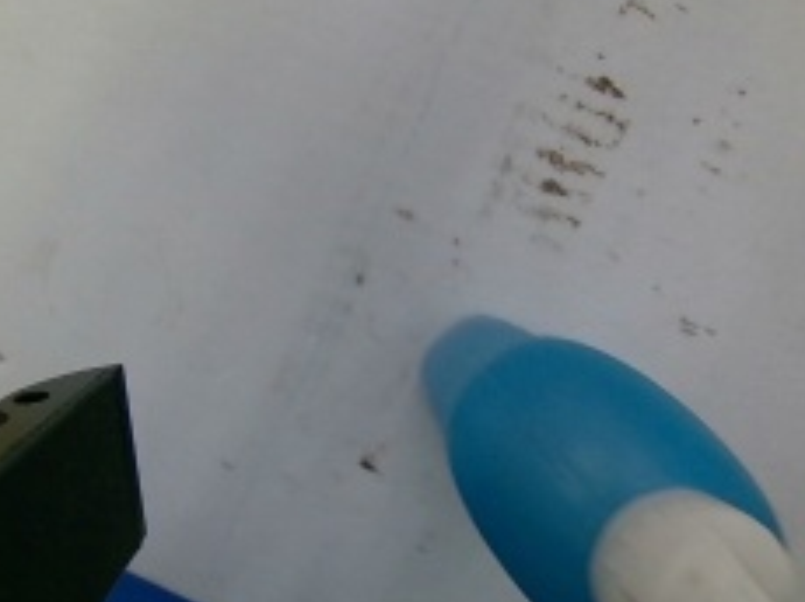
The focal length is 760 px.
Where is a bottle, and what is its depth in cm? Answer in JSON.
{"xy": [621, 509], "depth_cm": 14.0}
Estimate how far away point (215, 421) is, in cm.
31.0
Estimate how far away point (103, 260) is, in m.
0.301
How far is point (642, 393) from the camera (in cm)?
15.7
